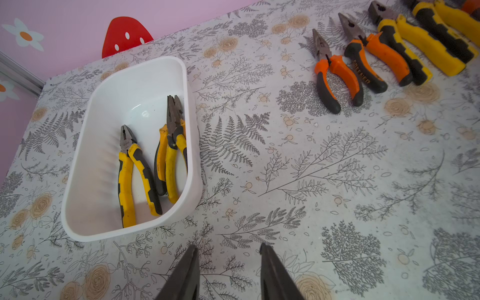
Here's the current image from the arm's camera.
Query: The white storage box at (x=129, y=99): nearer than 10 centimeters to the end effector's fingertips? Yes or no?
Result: no
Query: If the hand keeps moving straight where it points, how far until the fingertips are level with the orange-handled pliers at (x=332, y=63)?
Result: approx. 22.5 centimeters
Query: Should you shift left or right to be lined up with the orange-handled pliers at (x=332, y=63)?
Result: right
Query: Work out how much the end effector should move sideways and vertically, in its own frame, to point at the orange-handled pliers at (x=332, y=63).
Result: right by 15.0 centimeters and up by 9.0 centimeters
